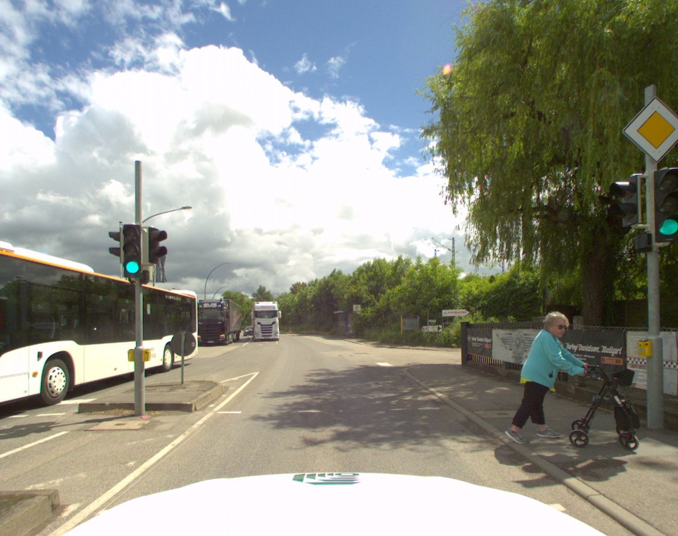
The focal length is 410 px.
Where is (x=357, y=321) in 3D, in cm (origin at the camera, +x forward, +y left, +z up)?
(4164, -193, -550)

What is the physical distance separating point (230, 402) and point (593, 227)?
43.5 ft

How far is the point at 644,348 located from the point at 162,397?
7459mm

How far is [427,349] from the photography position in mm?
27256

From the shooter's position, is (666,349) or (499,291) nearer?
(666,349)

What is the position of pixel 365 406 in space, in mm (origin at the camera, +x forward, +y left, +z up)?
(7198, -493, -2472)

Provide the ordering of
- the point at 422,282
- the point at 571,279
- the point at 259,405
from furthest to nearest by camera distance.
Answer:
the point at 422,282 > the point at 571,279 > the point at 259,405

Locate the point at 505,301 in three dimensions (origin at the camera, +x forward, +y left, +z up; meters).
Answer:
(31.92, -12.84, -2.60)

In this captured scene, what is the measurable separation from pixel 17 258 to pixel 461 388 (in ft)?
29.1

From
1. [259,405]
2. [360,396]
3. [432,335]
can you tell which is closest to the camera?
[259,405]

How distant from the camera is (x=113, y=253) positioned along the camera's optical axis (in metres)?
6.67

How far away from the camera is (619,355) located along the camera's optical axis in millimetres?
6264

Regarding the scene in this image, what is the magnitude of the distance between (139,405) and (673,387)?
774cm

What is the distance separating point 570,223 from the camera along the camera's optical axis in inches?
584

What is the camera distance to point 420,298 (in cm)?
3440

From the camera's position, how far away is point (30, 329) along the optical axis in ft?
23.6

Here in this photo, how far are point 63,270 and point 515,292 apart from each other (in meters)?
30.4

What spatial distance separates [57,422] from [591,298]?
1755 cm

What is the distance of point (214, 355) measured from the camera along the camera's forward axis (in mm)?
21925

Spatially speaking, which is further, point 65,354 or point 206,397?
point 65,354

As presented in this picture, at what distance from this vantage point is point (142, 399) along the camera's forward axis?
6.54 metres

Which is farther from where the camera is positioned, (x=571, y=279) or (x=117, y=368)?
(x=571, y=279)

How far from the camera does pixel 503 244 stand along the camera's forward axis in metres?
16.2
